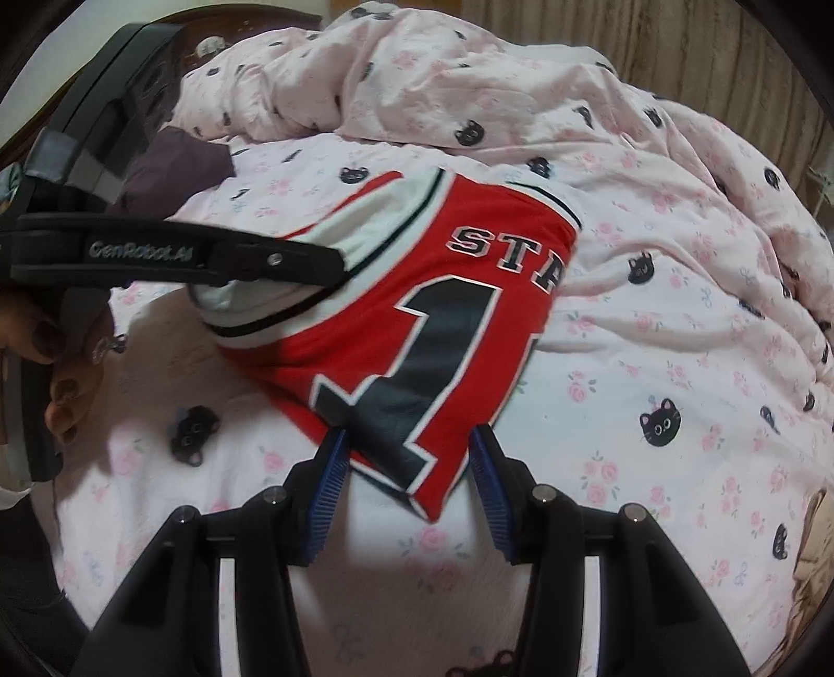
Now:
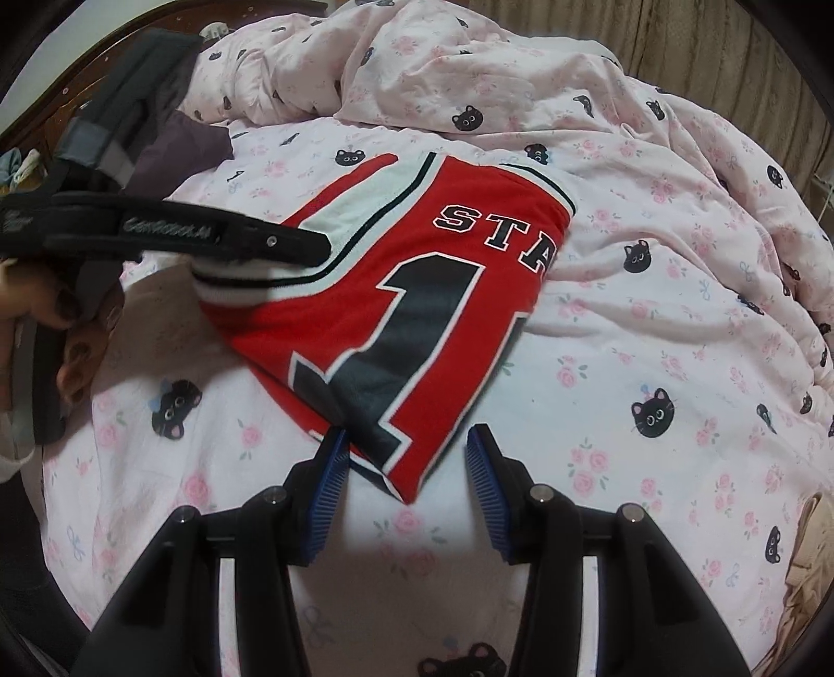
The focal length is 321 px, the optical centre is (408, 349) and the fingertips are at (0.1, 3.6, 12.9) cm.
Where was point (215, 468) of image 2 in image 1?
[238, 493]
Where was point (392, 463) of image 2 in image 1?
[418, 483]
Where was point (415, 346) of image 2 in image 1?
[437, 368]
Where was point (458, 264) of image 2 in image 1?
[474, 286]
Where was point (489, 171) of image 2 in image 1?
[497, 190]
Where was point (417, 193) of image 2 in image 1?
[429, 215]
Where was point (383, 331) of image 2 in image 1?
[407, 357]
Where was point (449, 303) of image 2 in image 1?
[467, 324]
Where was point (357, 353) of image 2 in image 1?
[382, 378]
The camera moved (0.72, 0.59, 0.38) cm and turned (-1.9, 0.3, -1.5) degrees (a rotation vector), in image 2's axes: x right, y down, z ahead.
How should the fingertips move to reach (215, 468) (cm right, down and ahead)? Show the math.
Same point in image 1: (238, 493)
Lens distortion: too large to triangulate
Depth by eye ≈ 11.2 cm
Right of the camera ≈ -8.3 cm
Down from the camera ≈ 5.1 cm
From the fingertips = (right, down, depth) − fingertips = (-8.3, 5.1, 11.2) − (0.1, 3.6, 12.9) = (-8.4, 1.5, -1.7) cm
Between the fingers? no
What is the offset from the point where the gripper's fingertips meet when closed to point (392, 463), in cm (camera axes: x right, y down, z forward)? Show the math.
Same point in image 1: (418, 483)
Lens distortion: small
With the camera's turn undone = (418, 483) rotated by (1.9, -0.3, 1.5) degrees = (413, 471)
Parallax in x = 413 − 392 = 21 px
Pixels from centre = 413 − 408 = 5 px
Depth = (focal length × move right − pixels from centre × move ahead) / parallax = (321 × 0.72 − 5 × 0.38) / 21 = (231.12 − 1.9) / 21 = 229.22 / 21 = 10.9 cm
Right of the camera = (x − centre x) × depth / focal length = (392 − 408) × 10.9 / 321 = -0.5 cm
Down from the camera = (y − centre y) × depth / focal length = (463 − 349) × 10.9 / 321 = 3.9 cm
From the fingertips = (right, down, depth) − fingertips = (-0.5, 3.9, 10.9) − (0.1, 3.6, 12.9) = (-0.6, 0.3, -2.0) cm
Between the fingers? yes
